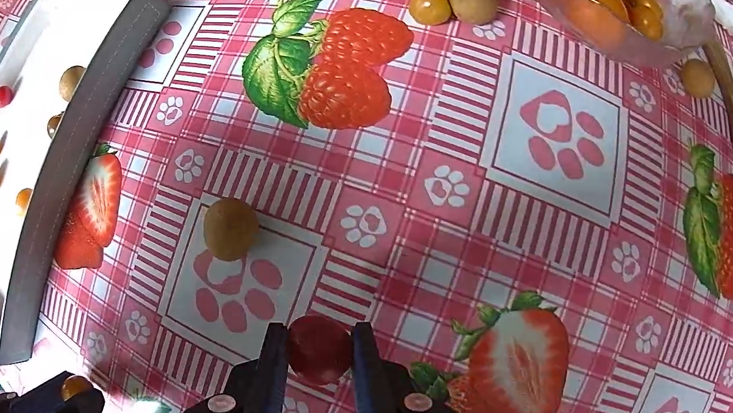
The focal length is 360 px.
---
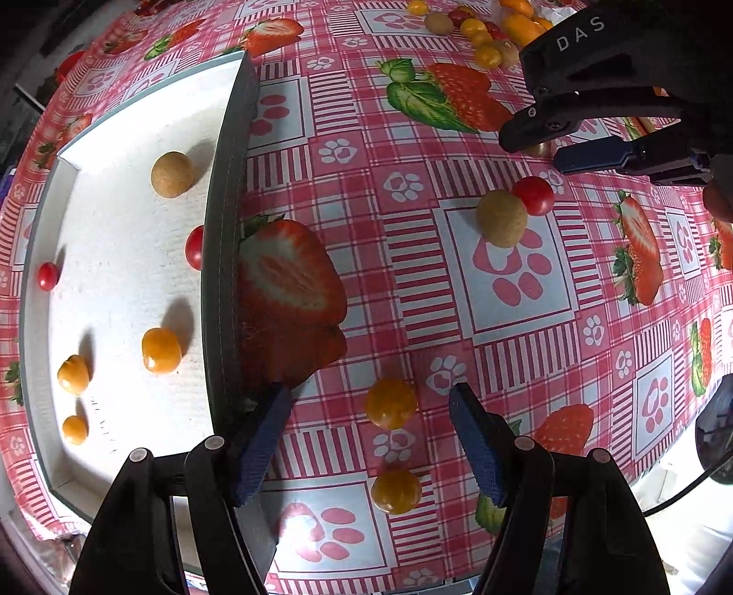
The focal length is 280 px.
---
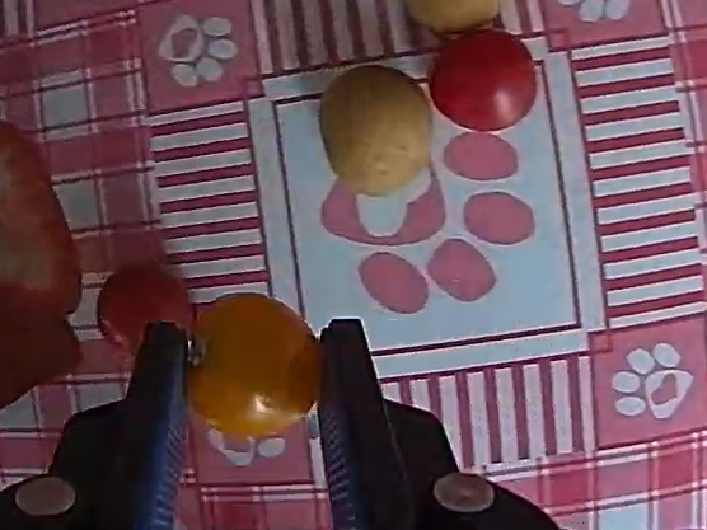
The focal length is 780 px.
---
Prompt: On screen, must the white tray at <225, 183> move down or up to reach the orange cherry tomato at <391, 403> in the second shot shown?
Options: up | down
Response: down

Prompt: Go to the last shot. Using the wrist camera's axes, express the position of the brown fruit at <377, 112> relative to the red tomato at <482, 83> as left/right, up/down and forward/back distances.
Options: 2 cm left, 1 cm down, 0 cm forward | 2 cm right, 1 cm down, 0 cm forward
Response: 2 cm left, 1 cm down, 0 cm forward

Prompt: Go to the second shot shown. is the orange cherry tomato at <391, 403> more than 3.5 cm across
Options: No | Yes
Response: No

